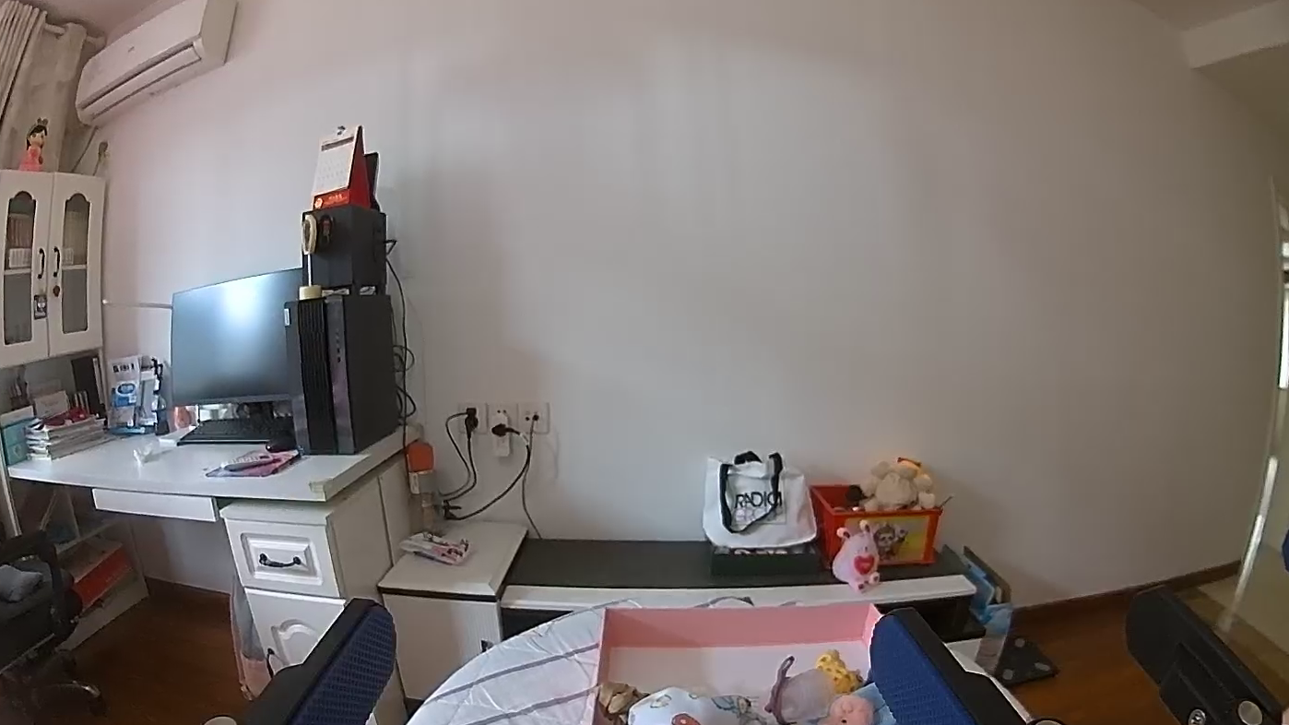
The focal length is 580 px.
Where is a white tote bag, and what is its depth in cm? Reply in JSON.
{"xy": [758, 505], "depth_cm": 145.7}
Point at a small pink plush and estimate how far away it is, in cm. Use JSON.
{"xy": [856, 564], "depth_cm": 134.1}
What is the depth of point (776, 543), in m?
1.436
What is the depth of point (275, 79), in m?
1.333
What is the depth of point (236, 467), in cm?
122.0
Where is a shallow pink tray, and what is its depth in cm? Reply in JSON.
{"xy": [727, 651], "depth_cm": 64.0}
